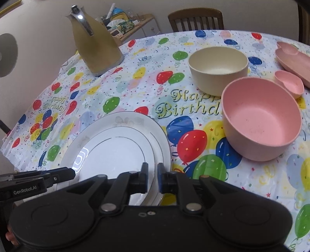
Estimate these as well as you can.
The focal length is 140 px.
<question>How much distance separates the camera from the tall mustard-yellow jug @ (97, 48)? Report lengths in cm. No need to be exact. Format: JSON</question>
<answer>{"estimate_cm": 40}</answer>
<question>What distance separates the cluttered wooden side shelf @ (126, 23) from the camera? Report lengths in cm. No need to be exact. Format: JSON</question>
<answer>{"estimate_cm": 71}</answer>
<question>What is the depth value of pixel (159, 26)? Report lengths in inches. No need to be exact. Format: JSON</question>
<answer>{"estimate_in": 40}</answer>
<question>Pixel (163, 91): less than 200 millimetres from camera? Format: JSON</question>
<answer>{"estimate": false}</answer>
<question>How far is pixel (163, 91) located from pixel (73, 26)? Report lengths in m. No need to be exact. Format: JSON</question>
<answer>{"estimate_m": 0.41}</answer>
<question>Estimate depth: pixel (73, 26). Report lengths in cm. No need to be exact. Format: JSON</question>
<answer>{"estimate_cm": 34}</answer>
